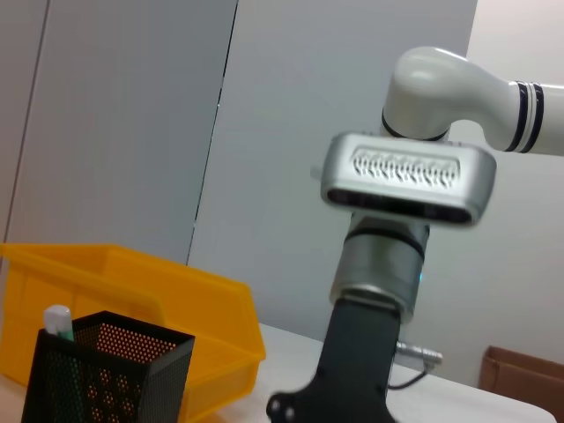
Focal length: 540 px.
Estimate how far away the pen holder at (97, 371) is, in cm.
32.8
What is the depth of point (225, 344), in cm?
52.4
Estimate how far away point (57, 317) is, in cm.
31.1
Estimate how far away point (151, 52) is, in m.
0.736
